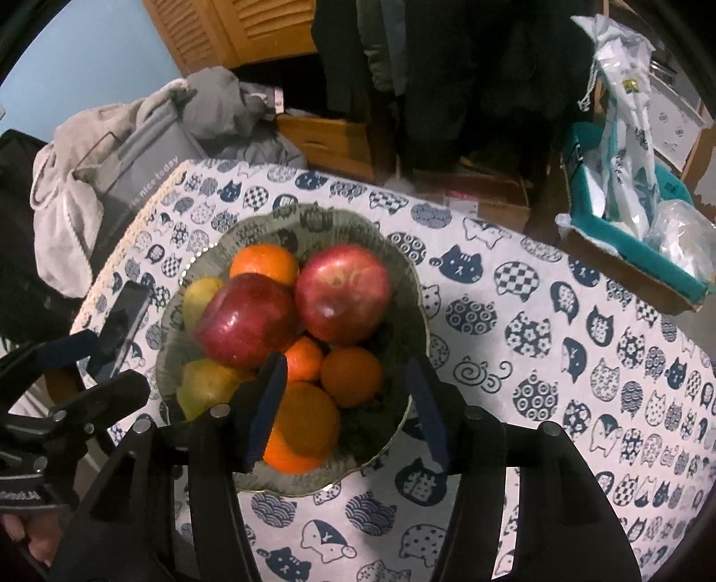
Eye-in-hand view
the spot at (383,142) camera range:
66.2 centimeters
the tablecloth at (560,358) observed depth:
16.2 centimeters
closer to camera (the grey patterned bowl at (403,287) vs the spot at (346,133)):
the grey patterned bowl at (403,287)
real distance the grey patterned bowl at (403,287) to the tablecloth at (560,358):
14.1 centimeters
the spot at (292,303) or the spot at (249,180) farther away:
the spot at (249,180)
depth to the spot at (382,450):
13.9 centimeters
